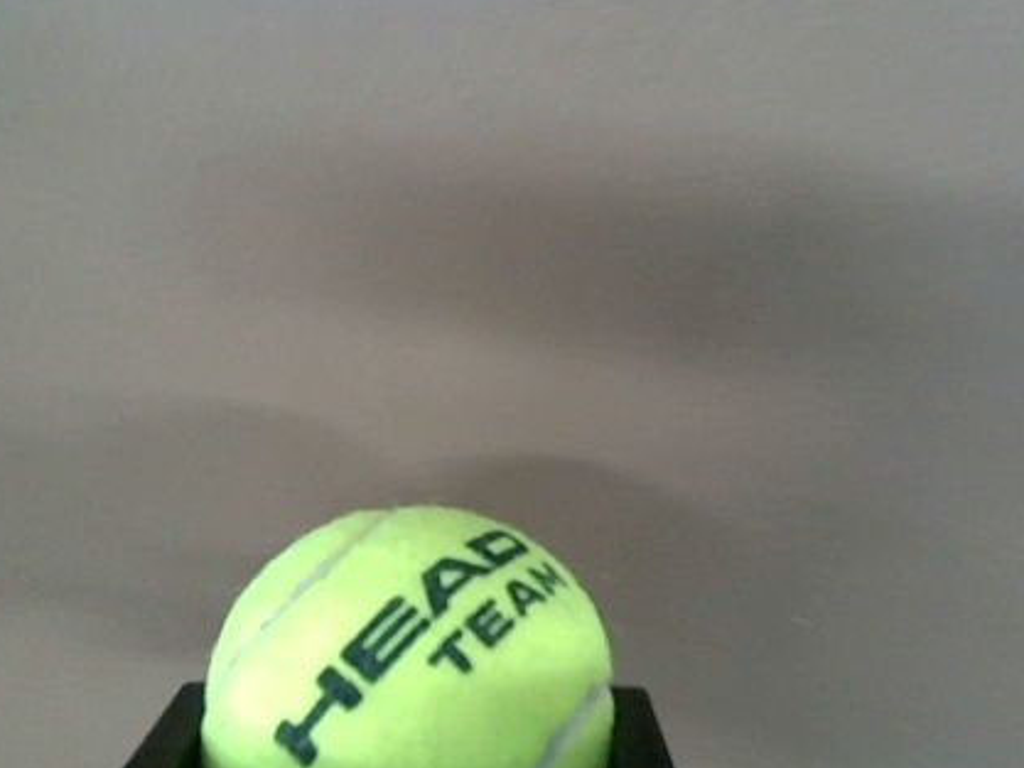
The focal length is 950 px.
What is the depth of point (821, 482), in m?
0.188
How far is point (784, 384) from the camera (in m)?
0.180
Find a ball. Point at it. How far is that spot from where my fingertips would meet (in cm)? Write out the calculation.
Where the fingertips would meet: pixel (420, 732), depth ~ 16.4 cm
Ball: pixel (406, 729), depth ~ 12.2 cm
Forward = object depth - fingertip depth = 12.2 - 16.4 = -4.2 cm
Right of the fingertips ~ 0.1 cm
Down from the fingertips ~ -1.6 cm
Distance = sqrt(forward**2 + right**2 + down**2) = sqrt((-4.2)**2 + 0.1**2 + (-1.6)**2) = 4.5 cm
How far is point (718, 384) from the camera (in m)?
0.180
